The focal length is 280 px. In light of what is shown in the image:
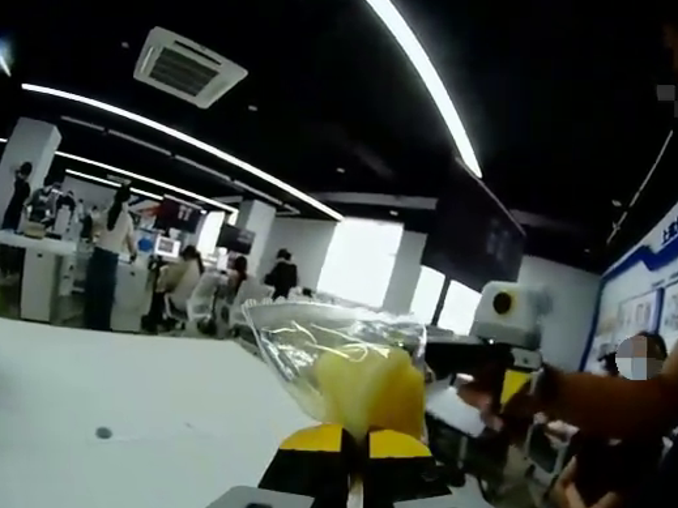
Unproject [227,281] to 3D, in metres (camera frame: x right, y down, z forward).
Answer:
(-1.277, 0.283, 2.985)

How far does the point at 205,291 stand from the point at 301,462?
286.7 cm

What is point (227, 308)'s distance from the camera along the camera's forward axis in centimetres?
279.4

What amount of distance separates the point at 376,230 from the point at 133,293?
4169 millimetres

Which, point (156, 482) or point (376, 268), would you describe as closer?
point (156, 482)

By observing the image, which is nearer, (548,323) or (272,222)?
(548,323)

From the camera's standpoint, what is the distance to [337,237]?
5631 mm

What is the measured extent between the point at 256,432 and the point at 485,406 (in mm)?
530

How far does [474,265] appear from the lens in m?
0.79

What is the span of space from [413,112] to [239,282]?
255.2cm

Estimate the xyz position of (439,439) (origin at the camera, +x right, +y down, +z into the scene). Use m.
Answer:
(0.281, 0.514, 0.610)

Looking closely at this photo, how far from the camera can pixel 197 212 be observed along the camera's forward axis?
9.887 feet

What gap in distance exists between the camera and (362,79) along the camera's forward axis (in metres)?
2.02

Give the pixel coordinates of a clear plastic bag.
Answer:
(337, 346)

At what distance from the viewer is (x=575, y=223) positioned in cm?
242.6

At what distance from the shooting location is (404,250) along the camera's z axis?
15.806 feet

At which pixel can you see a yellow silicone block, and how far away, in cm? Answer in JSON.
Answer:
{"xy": [362, 385], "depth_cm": 10.3}

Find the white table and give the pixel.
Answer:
[82, 451]

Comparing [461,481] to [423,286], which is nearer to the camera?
[461,481]

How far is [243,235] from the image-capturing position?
351.2cm
